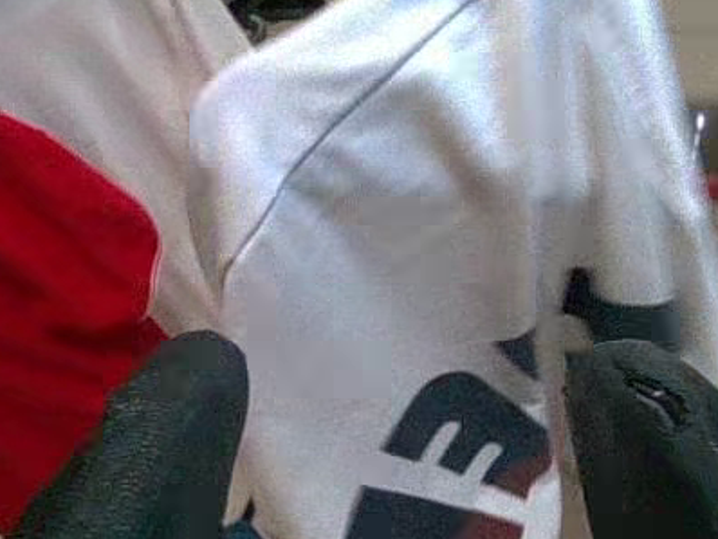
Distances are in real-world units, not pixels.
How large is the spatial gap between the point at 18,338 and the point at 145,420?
2.171ft

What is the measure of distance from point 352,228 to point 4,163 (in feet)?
1.52

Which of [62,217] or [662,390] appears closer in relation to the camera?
[662,390]

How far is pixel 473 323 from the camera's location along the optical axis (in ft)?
0.80

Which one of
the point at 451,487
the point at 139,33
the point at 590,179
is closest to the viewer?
the point at 590,179

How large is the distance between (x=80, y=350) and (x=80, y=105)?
0.872 feet

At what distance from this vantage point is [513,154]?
20.2 centimetres

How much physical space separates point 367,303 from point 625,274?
0.08 m

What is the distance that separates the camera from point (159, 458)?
0.07m

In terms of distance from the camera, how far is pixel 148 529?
61 mm

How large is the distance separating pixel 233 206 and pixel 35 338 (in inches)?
21.94

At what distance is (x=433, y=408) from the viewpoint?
0.883 feet

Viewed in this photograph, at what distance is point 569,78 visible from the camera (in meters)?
0.20

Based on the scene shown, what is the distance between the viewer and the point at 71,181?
1.991 ft

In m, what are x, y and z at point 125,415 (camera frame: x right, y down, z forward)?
(-0.024, 0.015, 0.073)

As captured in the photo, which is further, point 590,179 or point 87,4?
point 87,4

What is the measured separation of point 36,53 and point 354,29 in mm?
654

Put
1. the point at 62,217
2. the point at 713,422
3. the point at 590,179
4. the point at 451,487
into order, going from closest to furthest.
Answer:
the point at 713,422
the point at 590,179
the point at 451,487
the point at 62,217

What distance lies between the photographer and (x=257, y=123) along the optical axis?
18.0 cm

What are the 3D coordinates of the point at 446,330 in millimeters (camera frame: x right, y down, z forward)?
(29, 21, 246)

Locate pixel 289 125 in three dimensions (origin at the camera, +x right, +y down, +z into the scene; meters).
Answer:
(-0.017, -0.035, 0.181)

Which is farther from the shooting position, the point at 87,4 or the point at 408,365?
the point at 87,4

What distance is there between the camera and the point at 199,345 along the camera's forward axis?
3.82 inches
